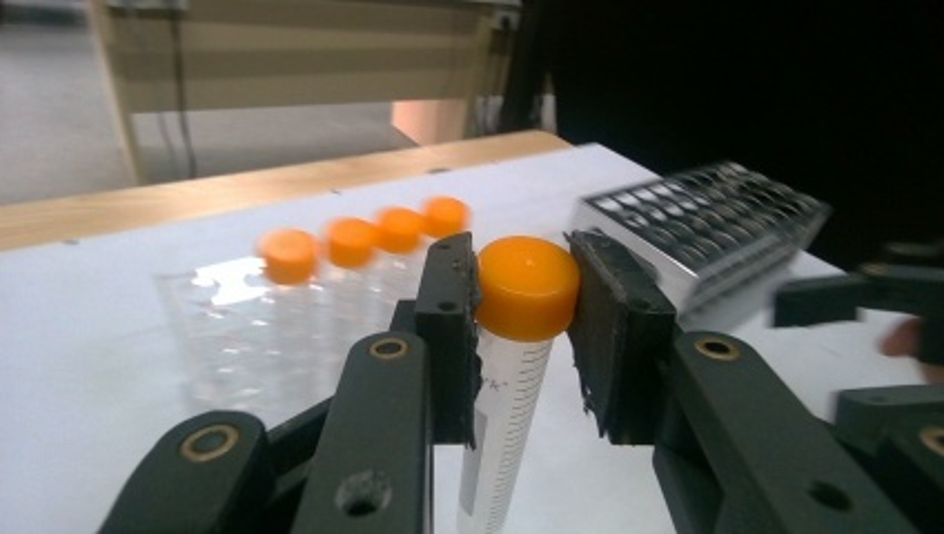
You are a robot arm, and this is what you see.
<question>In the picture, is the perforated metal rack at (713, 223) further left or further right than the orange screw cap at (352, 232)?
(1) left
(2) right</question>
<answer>(2) right</answer>
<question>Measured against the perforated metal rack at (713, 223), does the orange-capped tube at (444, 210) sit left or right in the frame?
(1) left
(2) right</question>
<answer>(1) left</answer>
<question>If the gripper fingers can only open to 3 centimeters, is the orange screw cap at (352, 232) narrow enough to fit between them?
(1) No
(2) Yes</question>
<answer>(2) Yes</answer>
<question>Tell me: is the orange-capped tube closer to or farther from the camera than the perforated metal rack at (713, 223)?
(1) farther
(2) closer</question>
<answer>(2) closer</answer>
